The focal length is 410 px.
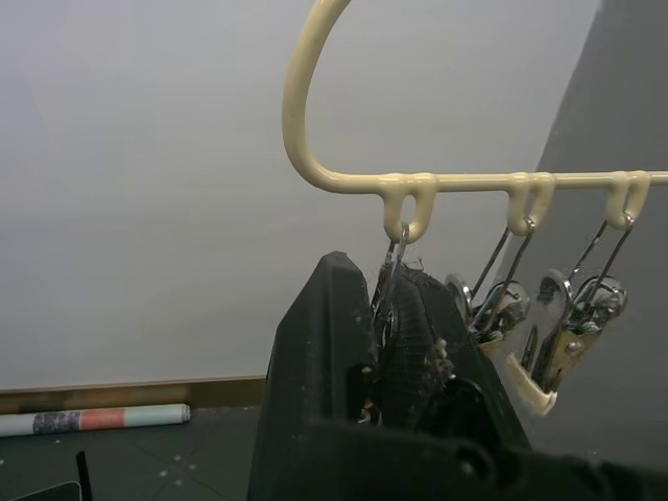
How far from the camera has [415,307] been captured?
0.257 ft

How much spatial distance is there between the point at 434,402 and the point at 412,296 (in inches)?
0.85

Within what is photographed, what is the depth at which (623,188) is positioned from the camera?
148mm

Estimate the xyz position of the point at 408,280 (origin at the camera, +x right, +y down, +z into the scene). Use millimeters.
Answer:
(16, 6, 85)

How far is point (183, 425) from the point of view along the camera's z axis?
1.03m

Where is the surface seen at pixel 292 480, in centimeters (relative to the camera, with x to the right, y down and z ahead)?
(-0.5, 2.6, 4.7)

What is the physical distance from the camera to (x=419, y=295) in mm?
80

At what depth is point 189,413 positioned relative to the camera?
102.6 centimetres

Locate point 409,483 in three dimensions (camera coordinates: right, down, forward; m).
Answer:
(0.009, 0.026, 0.046)

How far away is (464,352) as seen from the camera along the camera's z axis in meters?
0.07

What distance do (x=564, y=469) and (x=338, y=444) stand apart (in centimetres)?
2.8

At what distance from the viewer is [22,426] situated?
3.063ft

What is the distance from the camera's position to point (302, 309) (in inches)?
2.95

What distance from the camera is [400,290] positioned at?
84mm
